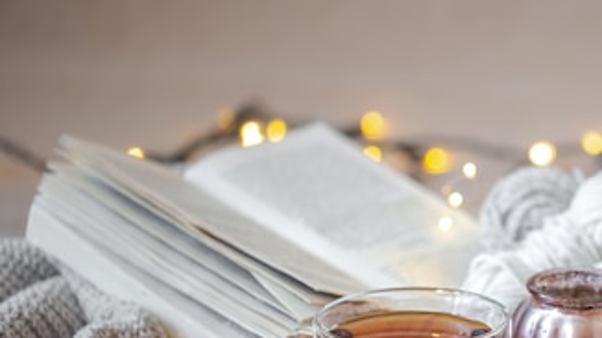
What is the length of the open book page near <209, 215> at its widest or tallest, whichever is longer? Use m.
0.20
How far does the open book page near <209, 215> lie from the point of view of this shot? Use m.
1.48
